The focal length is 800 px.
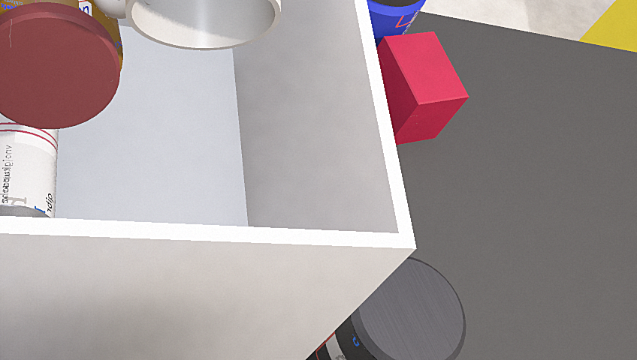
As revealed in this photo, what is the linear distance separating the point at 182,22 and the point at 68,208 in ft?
0.565

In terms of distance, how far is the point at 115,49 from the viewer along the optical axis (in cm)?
44.3

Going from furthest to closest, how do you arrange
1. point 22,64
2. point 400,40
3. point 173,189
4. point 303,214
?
point 400,40 → point 173,189 → point 303,214 → point 22,64

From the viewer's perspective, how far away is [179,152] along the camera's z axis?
0.591m

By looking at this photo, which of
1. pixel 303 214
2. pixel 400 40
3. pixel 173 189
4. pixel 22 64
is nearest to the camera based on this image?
pixel 22 64

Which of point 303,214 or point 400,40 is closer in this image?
point 303,214

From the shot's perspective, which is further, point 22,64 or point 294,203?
point 294,203

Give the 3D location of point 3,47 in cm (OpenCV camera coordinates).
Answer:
(-16.4, -6.9, 41.9)

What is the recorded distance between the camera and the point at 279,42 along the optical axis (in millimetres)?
536

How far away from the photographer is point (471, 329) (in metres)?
0.602

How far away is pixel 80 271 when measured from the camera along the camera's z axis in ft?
1.073

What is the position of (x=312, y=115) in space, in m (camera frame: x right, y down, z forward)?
(-0.003, -0.038, 0.464)

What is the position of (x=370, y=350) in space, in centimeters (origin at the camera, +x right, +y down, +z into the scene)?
(2.9, 9.4, 44.4)

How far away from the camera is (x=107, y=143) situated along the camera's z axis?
22.63 inches

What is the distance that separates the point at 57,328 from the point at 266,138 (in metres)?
0.216

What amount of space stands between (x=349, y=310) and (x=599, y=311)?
1.075 feet

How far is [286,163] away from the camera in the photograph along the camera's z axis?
505 millimetres

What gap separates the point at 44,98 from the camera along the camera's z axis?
0.445 meters

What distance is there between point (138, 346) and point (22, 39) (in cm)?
17.1

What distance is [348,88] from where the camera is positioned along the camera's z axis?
41.6 centimetres

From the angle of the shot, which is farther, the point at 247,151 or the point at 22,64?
the point at 247,151

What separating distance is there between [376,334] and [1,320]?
196 mm

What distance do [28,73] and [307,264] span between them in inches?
7.73
